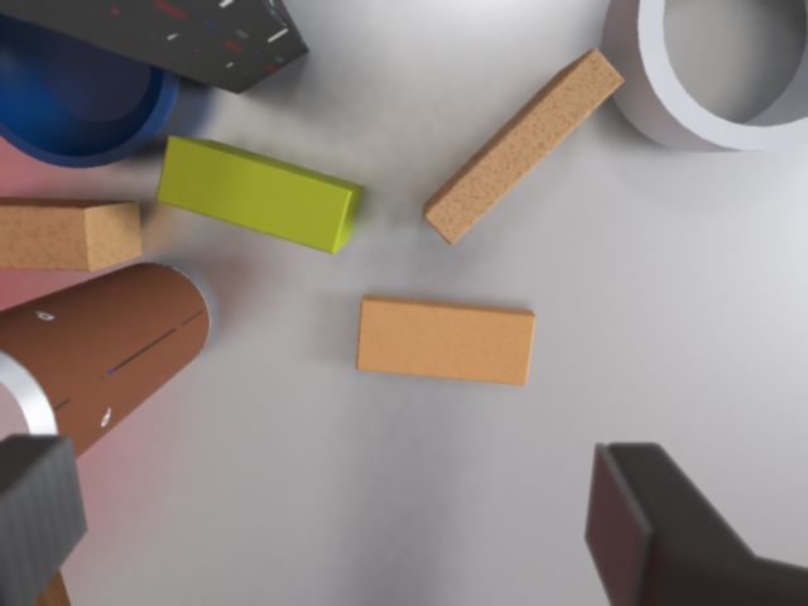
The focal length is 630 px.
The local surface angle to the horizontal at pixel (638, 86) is 90°.
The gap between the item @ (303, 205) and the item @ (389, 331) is 3 centimetres.
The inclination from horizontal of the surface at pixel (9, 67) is 46°.
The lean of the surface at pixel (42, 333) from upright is 0°.
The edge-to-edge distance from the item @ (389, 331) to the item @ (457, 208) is 3 centimetres.
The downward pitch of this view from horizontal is 77°.
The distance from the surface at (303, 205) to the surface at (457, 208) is 6 centimetres.
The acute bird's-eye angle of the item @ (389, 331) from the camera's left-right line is 5°.
